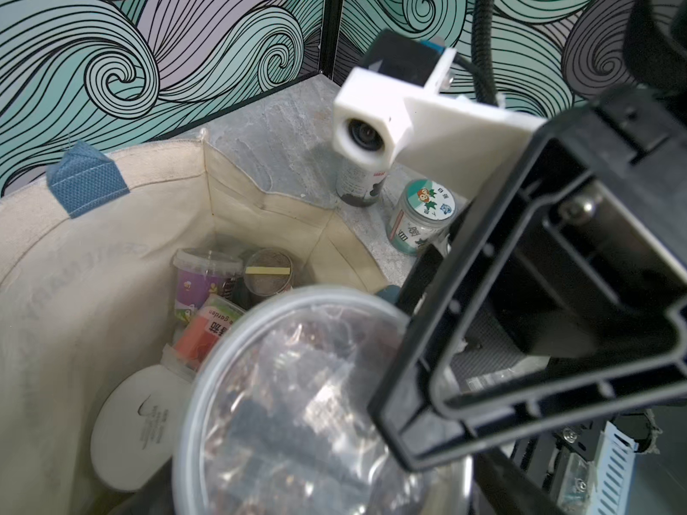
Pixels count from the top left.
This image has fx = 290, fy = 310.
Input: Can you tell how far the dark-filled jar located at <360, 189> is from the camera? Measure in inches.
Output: 20 in
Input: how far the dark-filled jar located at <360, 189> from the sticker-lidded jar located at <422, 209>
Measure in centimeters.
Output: 12 cm
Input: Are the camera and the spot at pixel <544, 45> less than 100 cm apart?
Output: yes
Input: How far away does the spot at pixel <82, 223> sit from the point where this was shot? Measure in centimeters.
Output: 20 cm
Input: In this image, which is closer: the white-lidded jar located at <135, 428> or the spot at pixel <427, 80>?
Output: the spot at pixel <427, 80>
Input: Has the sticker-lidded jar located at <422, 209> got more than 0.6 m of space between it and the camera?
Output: no
